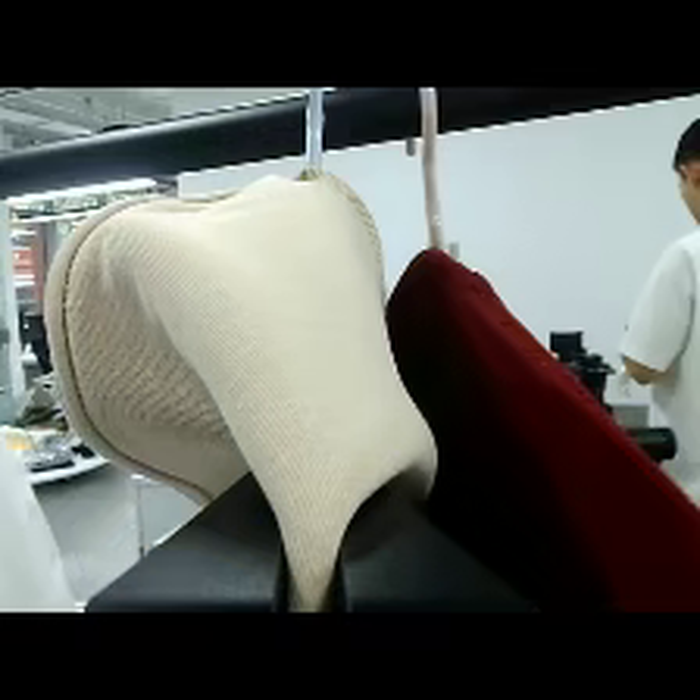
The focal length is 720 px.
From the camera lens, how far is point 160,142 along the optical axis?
0.343 meters
